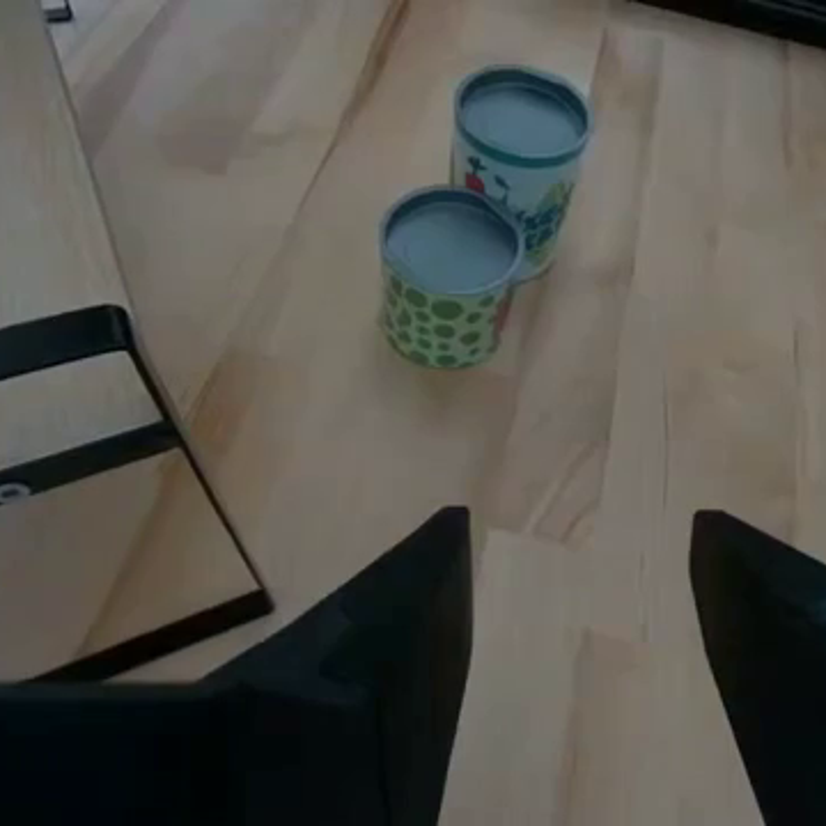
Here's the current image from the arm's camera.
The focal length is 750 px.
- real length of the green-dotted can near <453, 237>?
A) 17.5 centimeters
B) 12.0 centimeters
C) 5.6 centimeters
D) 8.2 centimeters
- D
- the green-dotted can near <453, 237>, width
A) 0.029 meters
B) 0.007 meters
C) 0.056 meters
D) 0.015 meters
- C
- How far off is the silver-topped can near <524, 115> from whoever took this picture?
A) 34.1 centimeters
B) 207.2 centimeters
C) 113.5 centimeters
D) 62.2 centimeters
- A
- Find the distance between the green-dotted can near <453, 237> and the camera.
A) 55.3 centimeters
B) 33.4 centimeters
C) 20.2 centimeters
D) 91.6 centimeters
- B
